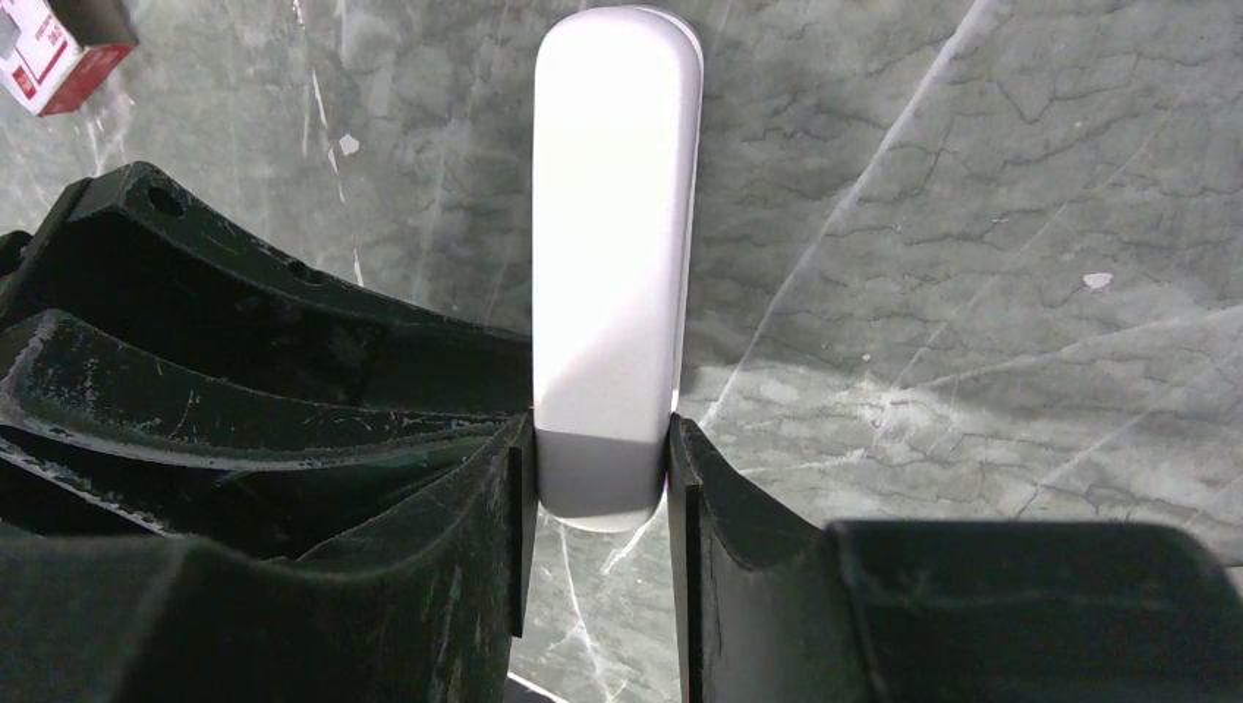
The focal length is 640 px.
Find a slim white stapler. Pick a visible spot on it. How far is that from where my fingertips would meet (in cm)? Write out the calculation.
Where the fingertips would meet: at (608, 428), depth ~ 14.9 cm
Slim white stapler: at (613, 249), depth ~ 11.6 cm
Ahead = object depth - fingertip depth = 11.6 - 14.9 = -3.3 cm
Right of the fingertips ~ 0.2 cm
Down from the fingertips ~ -3.7 cm
Straight-line distance = sqrt(ahead**2 + right**2 + down**2) = sqrt((-3.3)**2 + 0.2**2 + (-3.7)**2) = 5.0 cm
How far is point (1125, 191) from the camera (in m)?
0.115
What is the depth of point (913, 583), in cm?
3.3
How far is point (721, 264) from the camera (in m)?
0.160
